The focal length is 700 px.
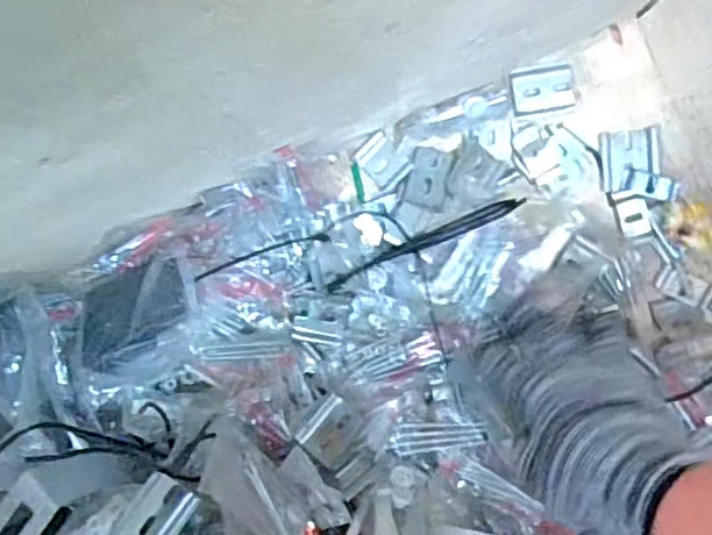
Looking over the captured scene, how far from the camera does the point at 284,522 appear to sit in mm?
405

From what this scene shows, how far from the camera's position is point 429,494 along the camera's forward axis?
44.2 cm

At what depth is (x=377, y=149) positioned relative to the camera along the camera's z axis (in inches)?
18.69

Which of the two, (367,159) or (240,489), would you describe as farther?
(367,159)

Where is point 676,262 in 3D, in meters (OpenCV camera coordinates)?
(0.212, -0.003, 0.461)

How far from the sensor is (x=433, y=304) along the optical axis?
0.46m

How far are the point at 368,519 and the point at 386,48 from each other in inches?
20.71

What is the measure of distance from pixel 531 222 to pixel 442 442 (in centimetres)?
15.7

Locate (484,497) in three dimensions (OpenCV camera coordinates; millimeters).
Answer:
(79, 142, 430)

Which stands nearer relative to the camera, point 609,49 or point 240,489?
point 240,489

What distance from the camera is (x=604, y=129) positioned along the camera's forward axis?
1.526ft

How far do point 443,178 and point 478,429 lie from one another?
165 mm

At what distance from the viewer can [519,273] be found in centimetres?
46.1

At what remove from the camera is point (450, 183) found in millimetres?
462

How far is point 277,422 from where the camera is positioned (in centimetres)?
43.9

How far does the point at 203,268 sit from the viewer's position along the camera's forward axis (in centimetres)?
45.7

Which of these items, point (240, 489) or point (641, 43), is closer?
point (240, 489)

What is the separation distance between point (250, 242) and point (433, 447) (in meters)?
0.18

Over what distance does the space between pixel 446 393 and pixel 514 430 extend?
0.162 feet

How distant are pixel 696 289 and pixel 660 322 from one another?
0.03m

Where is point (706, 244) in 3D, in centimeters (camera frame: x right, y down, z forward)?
(22.4, -1.4, 44.4)
